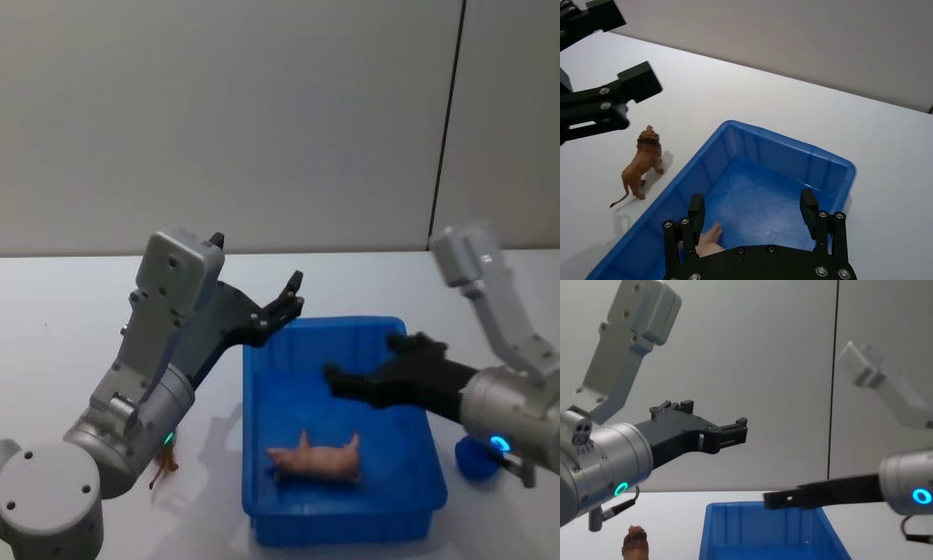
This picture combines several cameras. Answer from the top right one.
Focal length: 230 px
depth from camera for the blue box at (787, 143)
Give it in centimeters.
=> Approx. 28.3 centimetres
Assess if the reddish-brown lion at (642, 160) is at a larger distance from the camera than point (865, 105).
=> No
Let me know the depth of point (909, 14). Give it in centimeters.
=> Approx. 32.1 centimetres
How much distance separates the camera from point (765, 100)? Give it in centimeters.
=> Approx. 45.0 centimetres
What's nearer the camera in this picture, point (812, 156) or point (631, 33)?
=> Point (812, 156)
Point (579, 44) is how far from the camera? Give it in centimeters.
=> Approx. 69.7 centimetres
